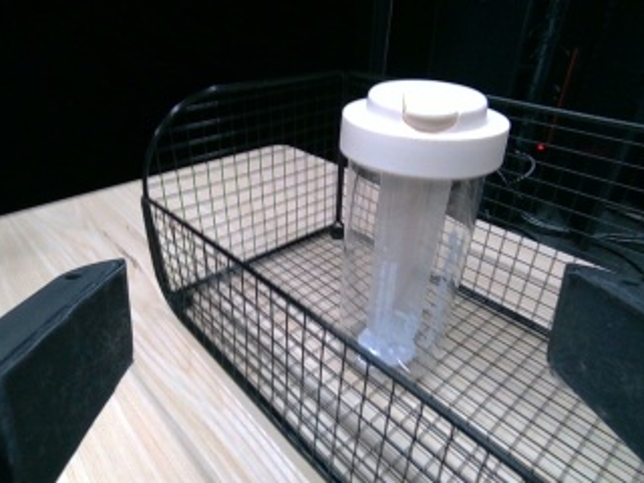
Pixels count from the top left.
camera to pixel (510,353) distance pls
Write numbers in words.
Thirty-three centimetres
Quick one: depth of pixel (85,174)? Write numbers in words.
One hundred seven centimetres
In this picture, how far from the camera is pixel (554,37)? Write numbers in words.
One hundred fifty-seven centimetres
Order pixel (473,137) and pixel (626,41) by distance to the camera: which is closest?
Pixel (473,137)
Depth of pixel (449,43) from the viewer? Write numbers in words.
One hundred fifty-three centimetres
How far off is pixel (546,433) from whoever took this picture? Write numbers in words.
Twenty-seven centimetres
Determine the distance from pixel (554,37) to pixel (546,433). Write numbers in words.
One hundred sixty-nine centimetres
